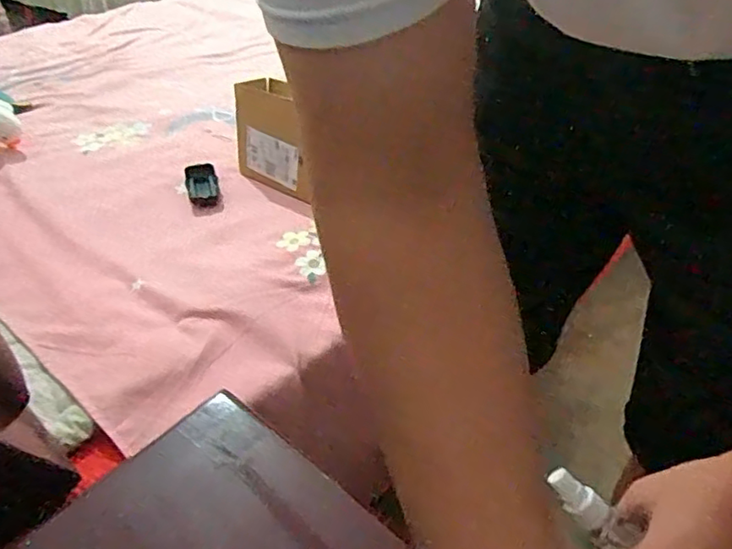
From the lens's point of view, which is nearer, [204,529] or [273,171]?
[204,529]

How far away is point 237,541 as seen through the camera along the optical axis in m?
0.412

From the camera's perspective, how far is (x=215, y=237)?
0.849 m

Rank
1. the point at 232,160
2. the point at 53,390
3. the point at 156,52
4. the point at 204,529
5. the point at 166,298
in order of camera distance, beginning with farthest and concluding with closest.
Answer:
1. the point at 156,52
2. the point at 232,160
3. the point at 166,298
4. the point at 53,390
5. the point at 204,529

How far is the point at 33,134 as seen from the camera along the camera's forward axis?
1.023 meters

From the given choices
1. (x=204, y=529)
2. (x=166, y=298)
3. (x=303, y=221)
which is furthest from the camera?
(x=303, y=221)

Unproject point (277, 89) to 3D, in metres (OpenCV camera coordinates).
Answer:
(-0.152, -0.314, 0.988)

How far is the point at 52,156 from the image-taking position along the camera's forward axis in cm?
98.2

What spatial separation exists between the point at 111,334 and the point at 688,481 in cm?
57.9

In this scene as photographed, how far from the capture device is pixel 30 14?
1891 mm

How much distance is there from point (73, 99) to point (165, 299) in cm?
71.1

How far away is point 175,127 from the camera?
3.665 feet

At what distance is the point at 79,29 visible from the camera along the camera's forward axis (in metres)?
1.498

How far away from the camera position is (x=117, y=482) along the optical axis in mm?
445

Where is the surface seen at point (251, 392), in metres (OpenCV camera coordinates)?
(-0.127, 0.127, 0.655)

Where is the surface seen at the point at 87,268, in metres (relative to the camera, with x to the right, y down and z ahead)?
(-0.368, -0.009, 0.762)

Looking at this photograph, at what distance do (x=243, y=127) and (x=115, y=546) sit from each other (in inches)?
26.72

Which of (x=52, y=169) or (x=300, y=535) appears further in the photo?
(x=52, y=169)

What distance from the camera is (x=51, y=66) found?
131.7cm

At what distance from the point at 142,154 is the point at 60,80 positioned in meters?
0.414

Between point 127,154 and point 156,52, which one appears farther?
point 156,52

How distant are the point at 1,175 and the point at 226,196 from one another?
0.378m

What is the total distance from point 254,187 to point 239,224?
9.1 cm
